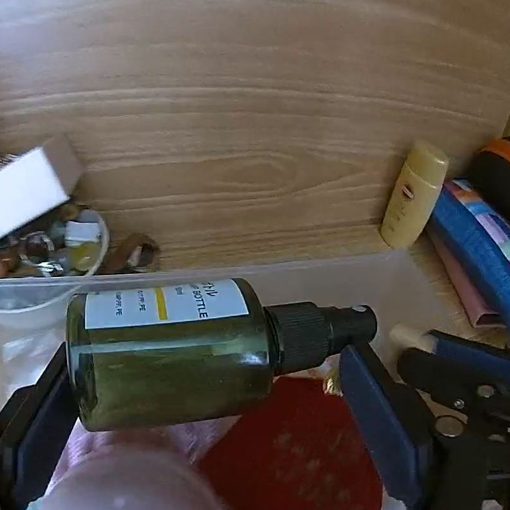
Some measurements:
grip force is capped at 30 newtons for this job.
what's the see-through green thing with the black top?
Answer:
a spray bottle
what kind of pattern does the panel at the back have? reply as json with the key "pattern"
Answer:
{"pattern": "wood grain"}
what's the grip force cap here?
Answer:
the grip force is capped at 30 newtons.
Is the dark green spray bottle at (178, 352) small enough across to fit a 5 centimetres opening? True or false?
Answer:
true
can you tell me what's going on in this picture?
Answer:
a gripper is around a green spray bottle above a clear plastic bin holding a red item, with a small yellow bottle and other odds and ends sitting near a wood-grain panel.
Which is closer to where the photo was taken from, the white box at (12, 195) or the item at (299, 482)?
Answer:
The item at (299, 482) is the nearer one.
